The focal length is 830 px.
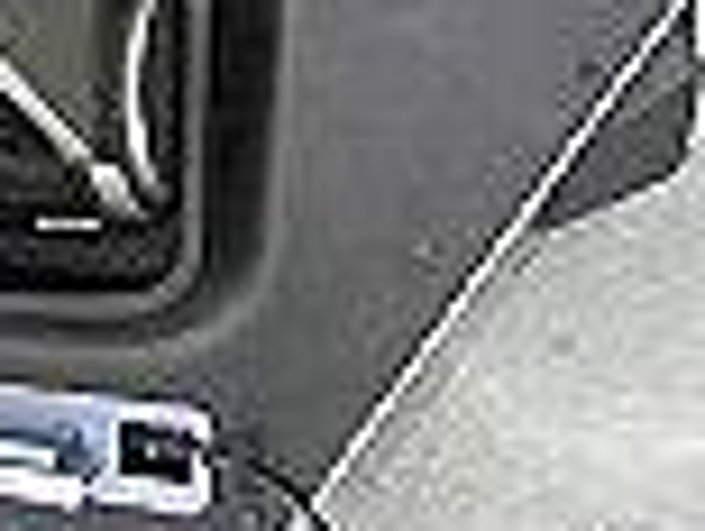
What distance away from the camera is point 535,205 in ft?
1.284

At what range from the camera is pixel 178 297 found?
38.9 cm

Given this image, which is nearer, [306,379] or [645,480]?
[306,379]

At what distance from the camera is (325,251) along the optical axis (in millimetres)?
404

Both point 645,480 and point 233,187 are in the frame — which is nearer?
point 233,187

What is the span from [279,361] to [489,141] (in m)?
0.145

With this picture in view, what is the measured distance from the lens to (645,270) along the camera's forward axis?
682 mm

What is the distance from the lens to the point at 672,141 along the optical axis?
43.9cm

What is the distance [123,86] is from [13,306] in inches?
5.53

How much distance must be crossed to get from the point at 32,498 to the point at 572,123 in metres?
0.336

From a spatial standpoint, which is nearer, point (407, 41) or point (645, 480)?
point (407, 41)

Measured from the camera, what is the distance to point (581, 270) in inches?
27.12

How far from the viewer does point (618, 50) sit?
1.274 feet

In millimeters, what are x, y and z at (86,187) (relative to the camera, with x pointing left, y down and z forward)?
(118, -35, 356)

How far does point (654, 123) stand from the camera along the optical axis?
16.29 inches

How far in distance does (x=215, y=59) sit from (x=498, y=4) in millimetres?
140

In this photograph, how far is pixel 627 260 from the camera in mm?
682

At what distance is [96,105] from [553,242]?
45.3cm

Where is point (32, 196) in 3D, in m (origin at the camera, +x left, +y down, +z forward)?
(0.150, -0.032, 0.370)

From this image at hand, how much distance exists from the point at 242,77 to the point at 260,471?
0.193 meters

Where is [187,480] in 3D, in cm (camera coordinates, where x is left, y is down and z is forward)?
(8.3, 10.8, 41.4)
